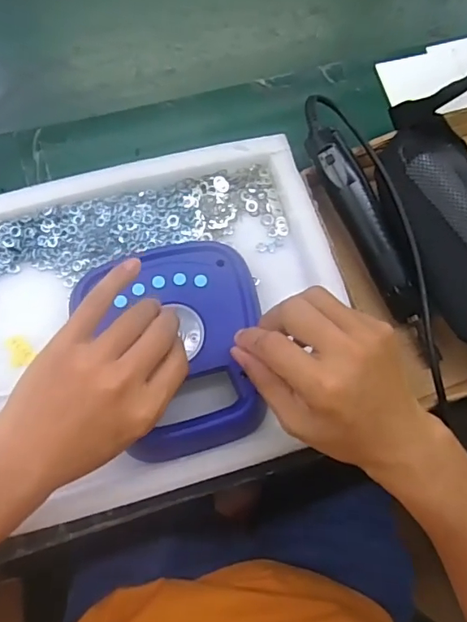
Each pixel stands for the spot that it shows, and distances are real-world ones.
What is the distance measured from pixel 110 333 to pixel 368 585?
0.48m

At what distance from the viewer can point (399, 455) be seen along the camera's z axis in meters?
0.35

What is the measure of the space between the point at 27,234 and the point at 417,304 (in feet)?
1.22

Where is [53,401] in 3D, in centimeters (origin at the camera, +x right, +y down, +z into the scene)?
(-11.6, 5.7, 31.4)

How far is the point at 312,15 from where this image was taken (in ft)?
1.96

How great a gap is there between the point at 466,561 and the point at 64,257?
16.24 inches

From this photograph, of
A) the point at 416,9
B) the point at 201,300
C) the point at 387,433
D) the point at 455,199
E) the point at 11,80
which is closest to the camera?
the point at 387,433

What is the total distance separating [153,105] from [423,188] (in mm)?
307

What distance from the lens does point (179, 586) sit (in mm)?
480

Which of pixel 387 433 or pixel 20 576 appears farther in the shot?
pixel 20 576

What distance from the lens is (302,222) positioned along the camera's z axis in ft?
1.54

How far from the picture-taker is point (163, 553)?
0.55 metres

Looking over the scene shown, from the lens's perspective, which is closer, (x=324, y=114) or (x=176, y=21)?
(x=324, y=114)

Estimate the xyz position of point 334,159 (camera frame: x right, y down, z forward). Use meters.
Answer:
(0.096, -0.146, 0.473)

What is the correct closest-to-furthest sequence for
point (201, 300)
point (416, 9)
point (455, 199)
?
1. point (201, 300)
2. point (455, 199)
3. point (416, 9)

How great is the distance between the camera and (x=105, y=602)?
1.588ft

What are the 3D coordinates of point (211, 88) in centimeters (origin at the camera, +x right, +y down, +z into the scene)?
(-2.6, -25.8, 56.1)

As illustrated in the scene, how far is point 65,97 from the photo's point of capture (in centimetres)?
54.2

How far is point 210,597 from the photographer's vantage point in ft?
1.53

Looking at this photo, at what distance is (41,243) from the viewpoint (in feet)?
1.51

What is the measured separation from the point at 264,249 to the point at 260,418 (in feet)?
0.53

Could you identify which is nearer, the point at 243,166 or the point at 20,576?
the point at 243,166

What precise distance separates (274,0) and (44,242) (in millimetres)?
416
